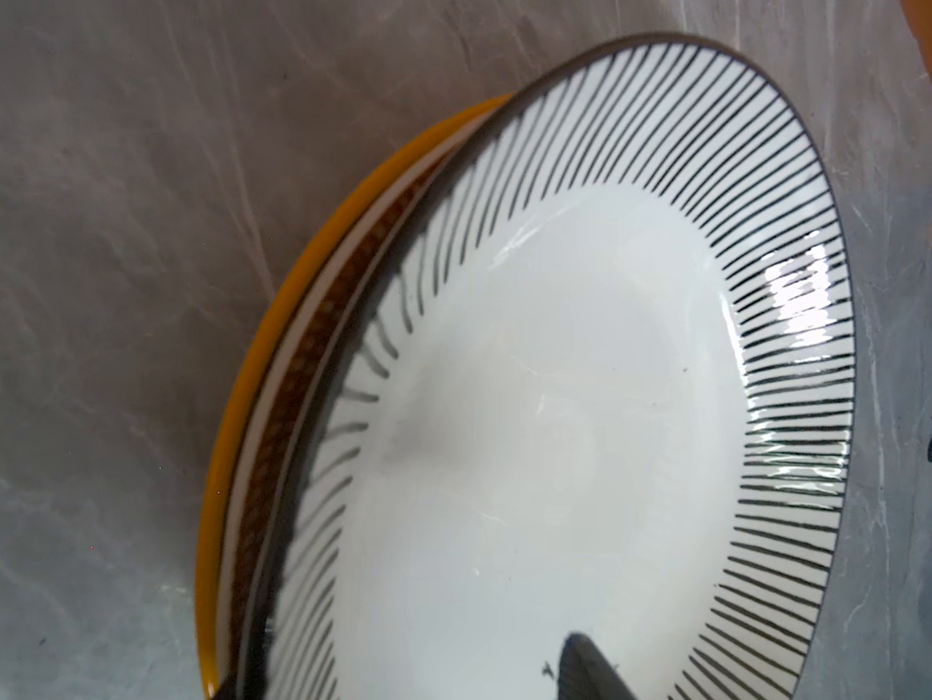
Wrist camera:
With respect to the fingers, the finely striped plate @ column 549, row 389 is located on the right.
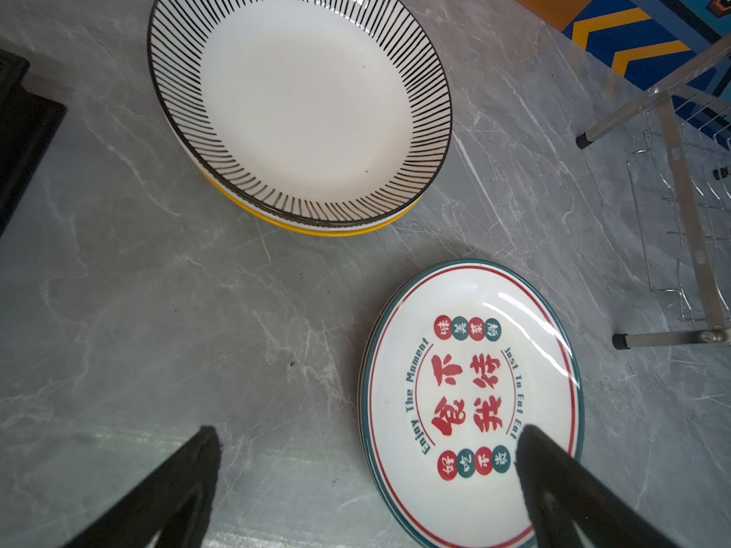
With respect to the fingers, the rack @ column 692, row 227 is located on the right.
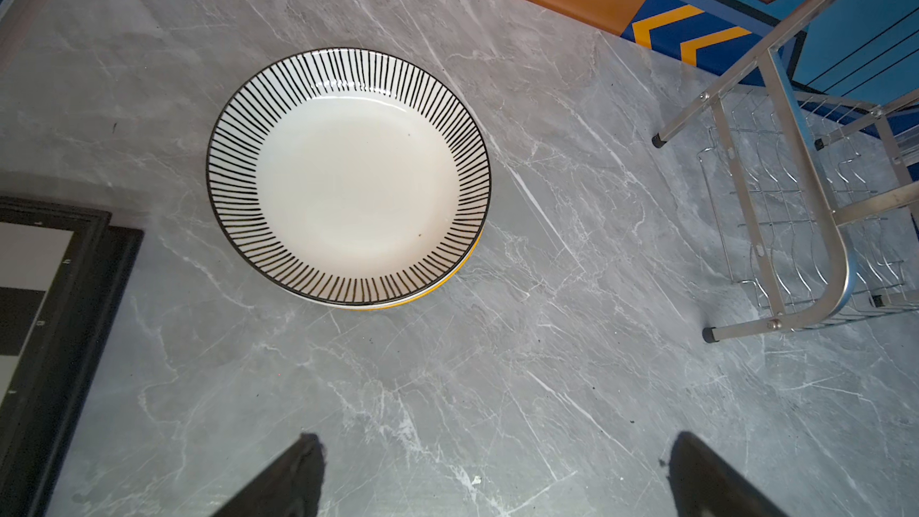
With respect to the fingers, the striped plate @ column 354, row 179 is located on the left.
